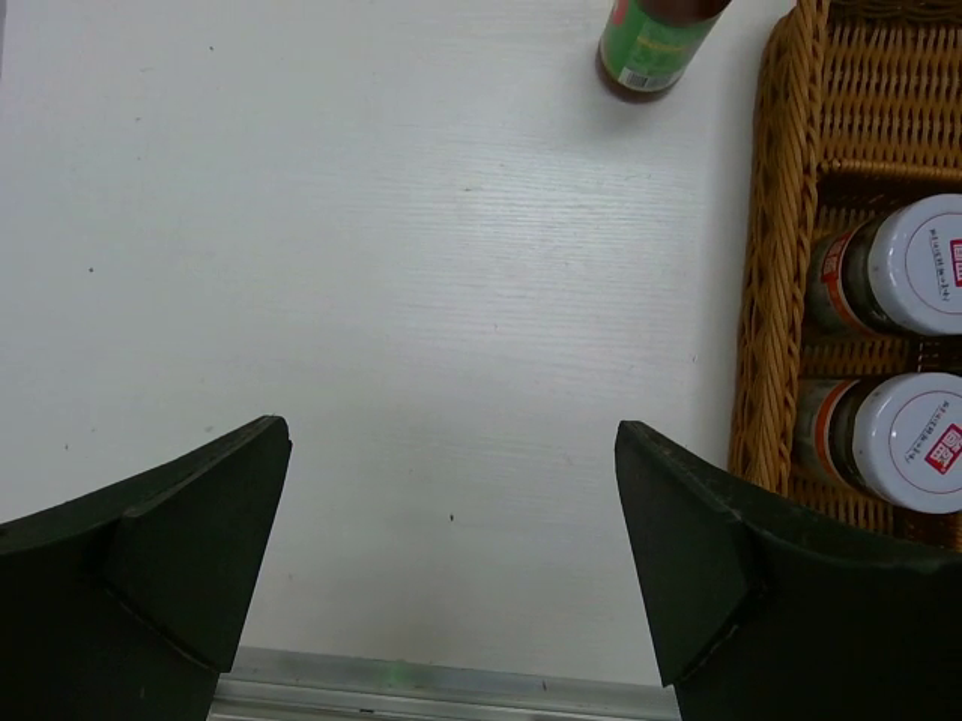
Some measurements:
(1) Is the metal rail @ 421,684 within a radius of 13 centimeters around the gripper fingertips? Answer yes or no.
Solution: No.
